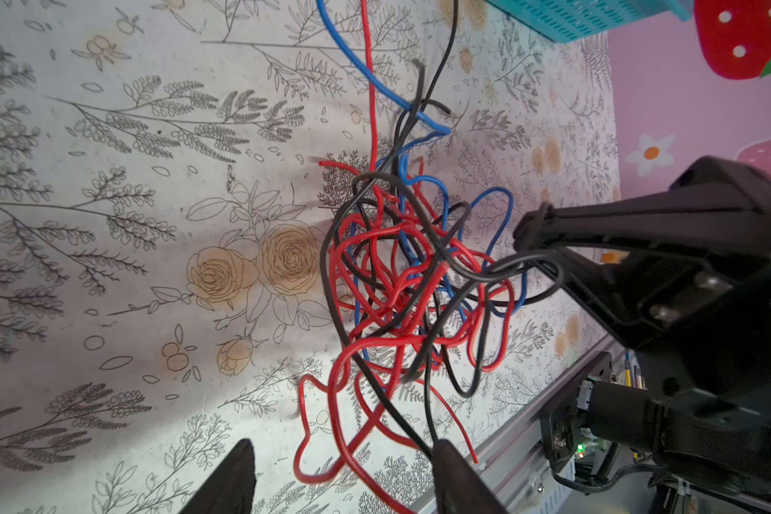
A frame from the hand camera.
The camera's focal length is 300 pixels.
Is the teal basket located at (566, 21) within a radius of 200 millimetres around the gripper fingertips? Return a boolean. False
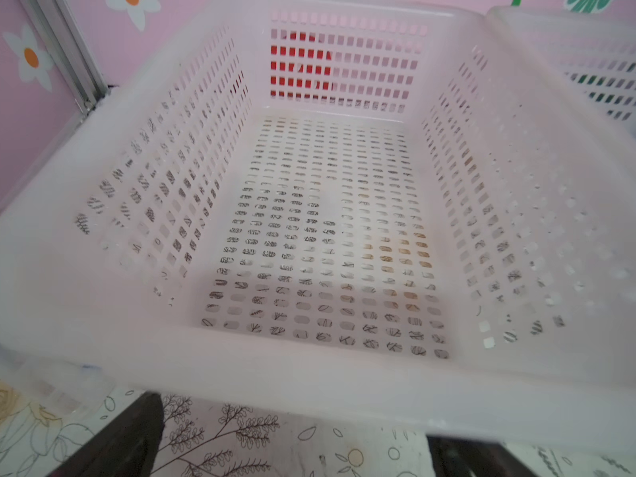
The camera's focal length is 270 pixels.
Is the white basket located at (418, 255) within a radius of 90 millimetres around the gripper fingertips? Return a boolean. False
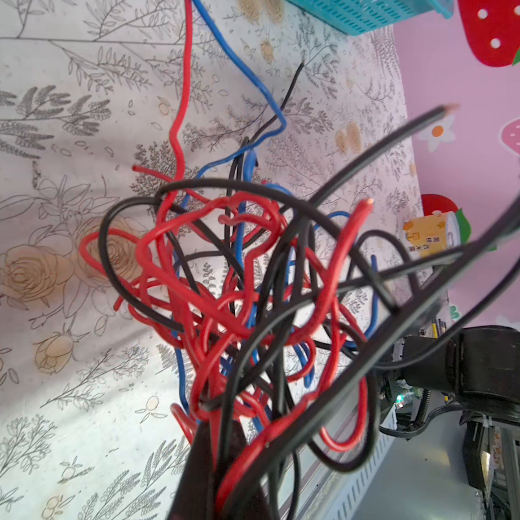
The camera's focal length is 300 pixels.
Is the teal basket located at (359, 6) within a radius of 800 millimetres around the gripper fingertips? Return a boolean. True
